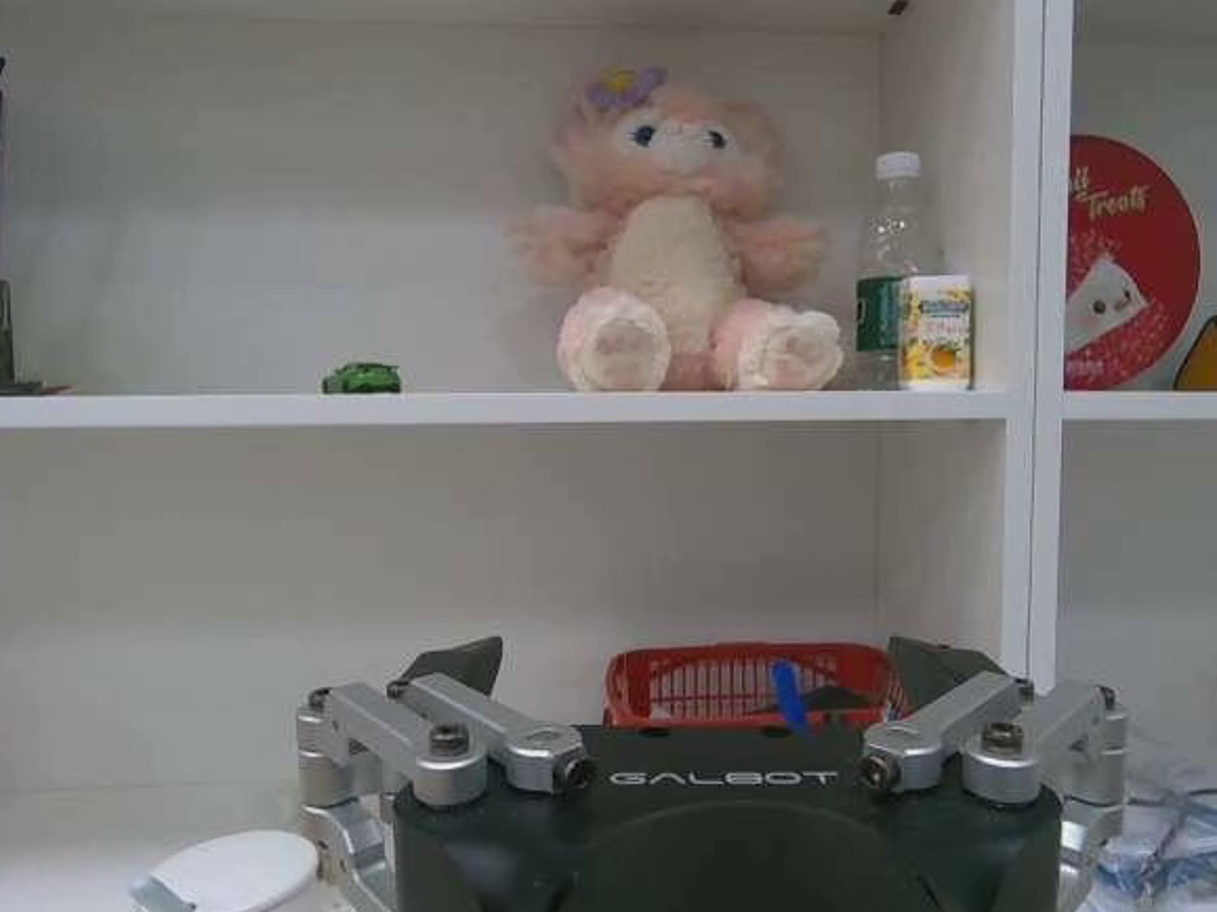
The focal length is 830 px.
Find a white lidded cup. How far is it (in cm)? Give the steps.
Pixel: (228, 885)
Endpoints: (131, 893), (322, 893)
Apparent span = 322 − 131 = 191 px
True span ≈ 9.3 cm
Distance = focal length × true span ÷ apparent span = 830 × 9.3 ÷ 191 = 40.4 cm
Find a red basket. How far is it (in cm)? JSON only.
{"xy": [749, 686], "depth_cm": 76.7}
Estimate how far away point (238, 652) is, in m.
0.744
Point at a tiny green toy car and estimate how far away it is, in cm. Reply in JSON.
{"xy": [362, 377], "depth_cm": 58.5}
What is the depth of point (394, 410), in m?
0.501
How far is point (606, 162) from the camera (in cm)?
64.9
